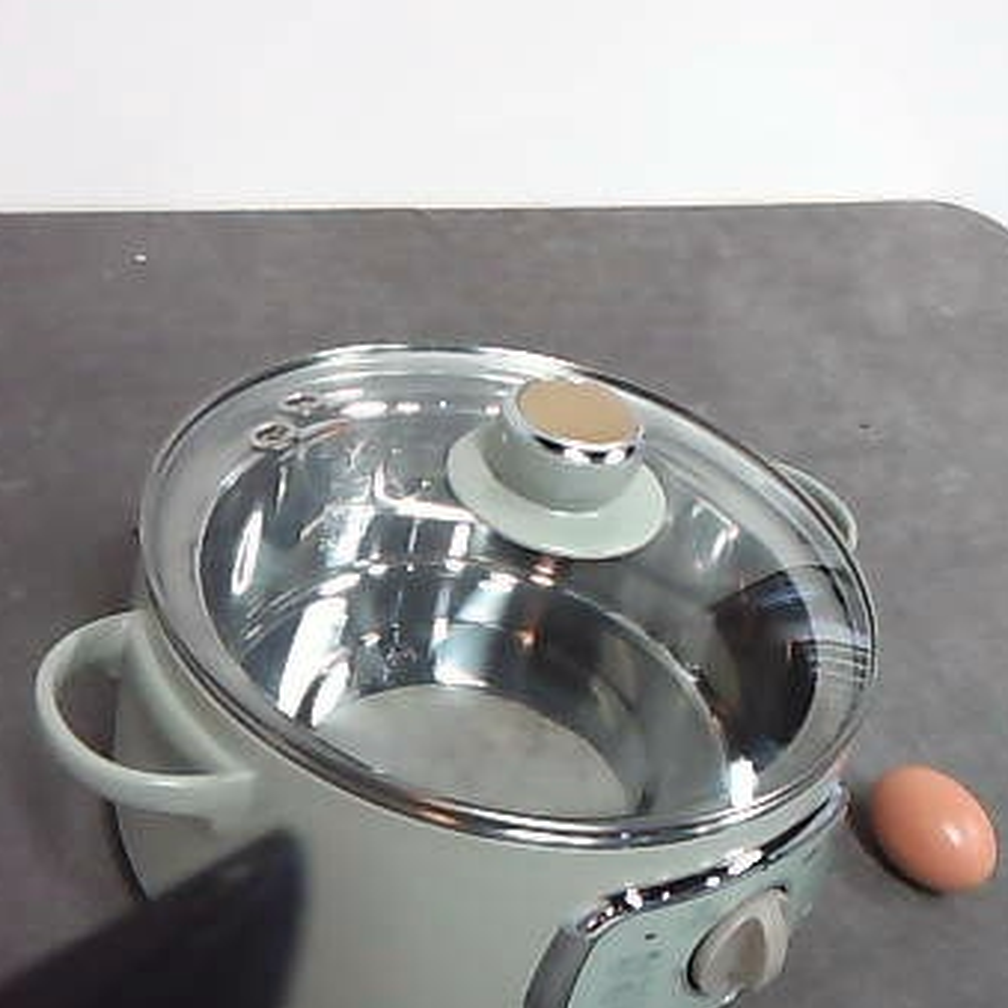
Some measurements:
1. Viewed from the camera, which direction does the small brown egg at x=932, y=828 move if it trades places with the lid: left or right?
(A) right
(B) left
B
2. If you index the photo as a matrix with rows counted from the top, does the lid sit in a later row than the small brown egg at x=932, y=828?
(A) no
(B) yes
A
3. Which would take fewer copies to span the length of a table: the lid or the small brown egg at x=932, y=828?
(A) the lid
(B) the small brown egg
A
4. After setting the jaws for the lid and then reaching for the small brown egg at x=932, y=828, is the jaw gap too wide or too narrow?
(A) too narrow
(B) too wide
B
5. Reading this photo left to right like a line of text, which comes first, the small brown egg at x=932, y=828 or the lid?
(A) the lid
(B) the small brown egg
A
